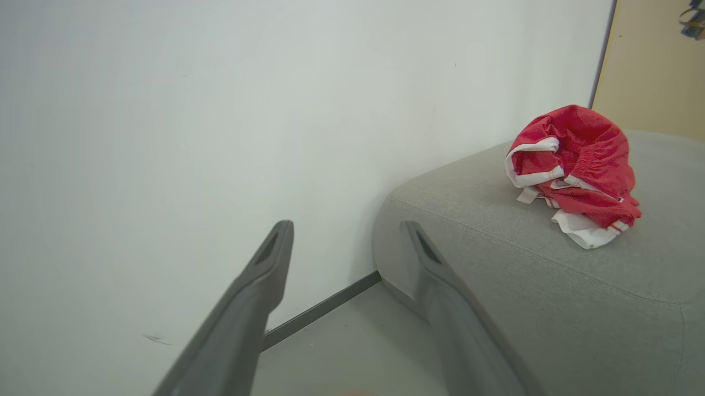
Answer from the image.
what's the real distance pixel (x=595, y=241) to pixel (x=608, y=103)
130 cm
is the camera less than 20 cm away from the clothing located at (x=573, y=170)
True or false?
False
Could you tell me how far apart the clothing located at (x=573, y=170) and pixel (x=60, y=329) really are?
77 cm
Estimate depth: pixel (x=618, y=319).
30 cm
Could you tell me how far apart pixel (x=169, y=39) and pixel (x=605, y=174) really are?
62 cm
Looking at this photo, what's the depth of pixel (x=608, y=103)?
119 cm
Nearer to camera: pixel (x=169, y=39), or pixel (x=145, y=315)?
Pixel (x=169, y=39)
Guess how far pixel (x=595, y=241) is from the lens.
35 cm
